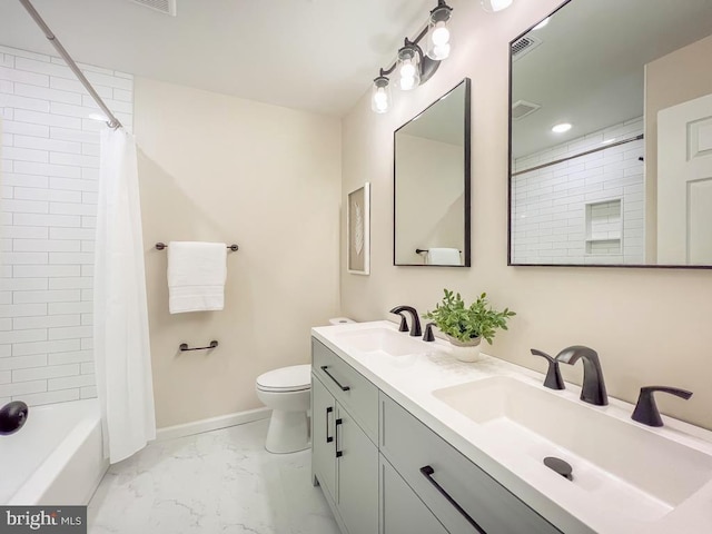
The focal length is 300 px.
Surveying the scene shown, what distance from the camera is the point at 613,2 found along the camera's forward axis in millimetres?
819

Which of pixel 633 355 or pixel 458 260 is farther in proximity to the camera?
pixel 458 260

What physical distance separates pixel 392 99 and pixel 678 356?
1708mm

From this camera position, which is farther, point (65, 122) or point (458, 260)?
point (65, 122)

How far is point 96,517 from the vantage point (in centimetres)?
142

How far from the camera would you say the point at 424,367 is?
1037mm

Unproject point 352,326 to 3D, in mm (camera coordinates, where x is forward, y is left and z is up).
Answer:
(1618, 21, -319)

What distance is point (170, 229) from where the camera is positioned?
2.05 metres

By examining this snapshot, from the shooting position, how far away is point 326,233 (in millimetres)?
2518

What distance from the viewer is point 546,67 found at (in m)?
0.98

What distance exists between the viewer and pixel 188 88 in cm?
208

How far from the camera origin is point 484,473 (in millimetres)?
578

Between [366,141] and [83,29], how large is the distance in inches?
63.9

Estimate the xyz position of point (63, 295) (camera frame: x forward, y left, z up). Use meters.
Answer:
(1.84, 1.77, -0.17)

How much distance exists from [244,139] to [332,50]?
91 cm

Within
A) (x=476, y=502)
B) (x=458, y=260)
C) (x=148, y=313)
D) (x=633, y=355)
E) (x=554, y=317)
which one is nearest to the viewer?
(x=476, y=502)

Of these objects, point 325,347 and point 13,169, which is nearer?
point 325,347

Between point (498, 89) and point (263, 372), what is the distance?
7.43ft

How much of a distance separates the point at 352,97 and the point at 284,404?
2154 millimetres

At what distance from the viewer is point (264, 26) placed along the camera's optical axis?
1554 millimetres

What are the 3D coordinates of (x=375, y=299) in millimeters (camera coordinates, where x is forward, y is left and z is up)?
(2029, -131, -220)

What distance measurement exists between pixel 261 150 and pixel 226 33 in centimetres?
77

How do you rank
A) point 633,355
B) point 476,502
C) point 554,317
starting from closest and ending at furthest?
point 476,502 → point 633,355 → point 554,317
